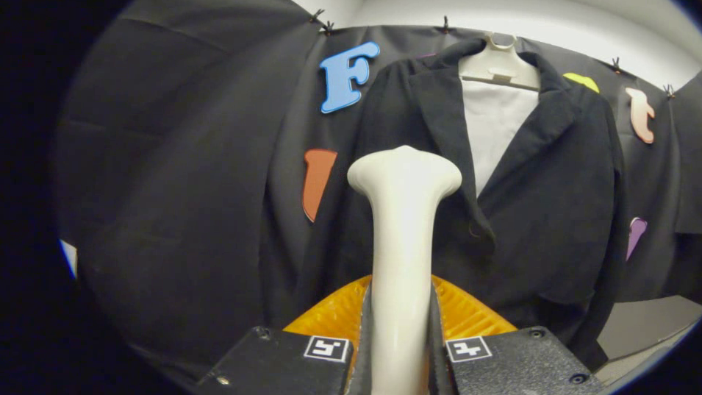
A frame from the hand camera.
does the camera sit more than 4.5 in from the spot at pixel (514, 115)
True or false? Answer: True.
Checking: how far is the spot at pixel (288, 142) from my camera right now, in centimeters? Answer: The spot at pixel (288, 142) sits about 81.6 cm away.
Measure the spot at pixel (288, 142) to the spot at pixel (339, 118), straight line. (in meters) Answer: Somewhere around 0.208 m.
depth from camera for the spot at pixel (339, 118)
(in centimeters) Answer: About 78.0 cm from the camera.
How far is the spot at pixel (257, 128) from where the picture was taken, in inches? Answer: About 28.7 in.
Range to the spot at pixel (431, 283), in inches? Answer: I'd say 4.7 in.
